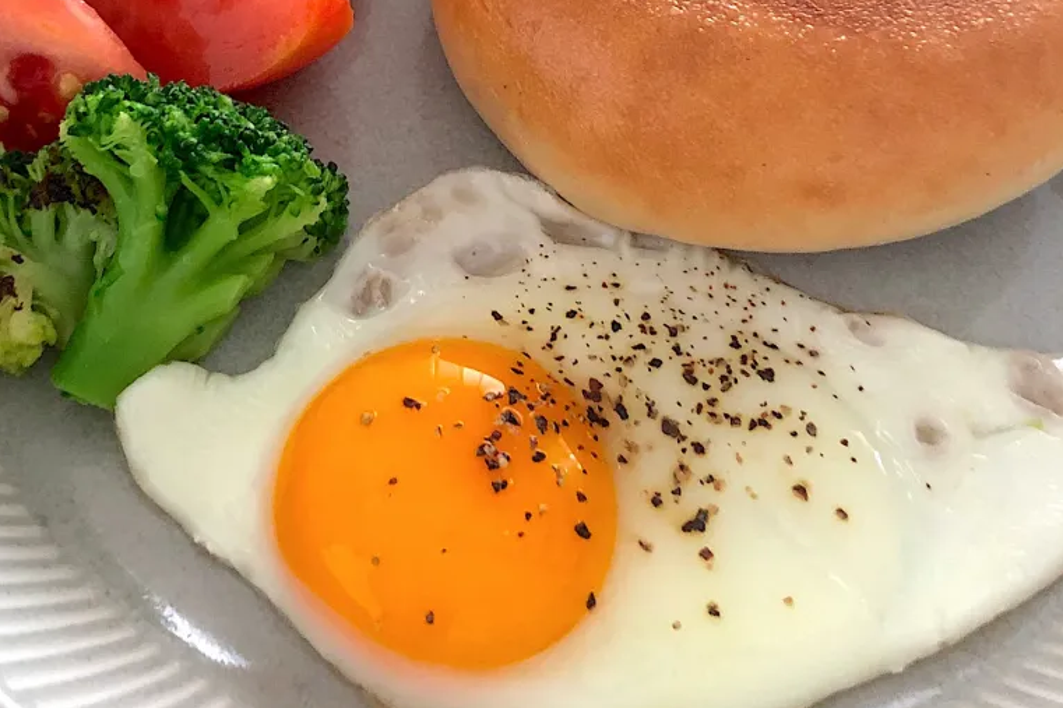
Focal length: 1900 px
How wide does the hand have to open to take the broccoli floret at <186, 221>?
About 3.6 cm.

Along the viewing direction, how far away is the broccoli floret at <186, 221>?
Depth: 26.3 cm.

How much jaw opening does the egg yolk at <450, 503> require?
My estimate is 4.2 cm.

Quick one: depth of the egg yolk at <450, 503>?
Close to 24.4 cm.

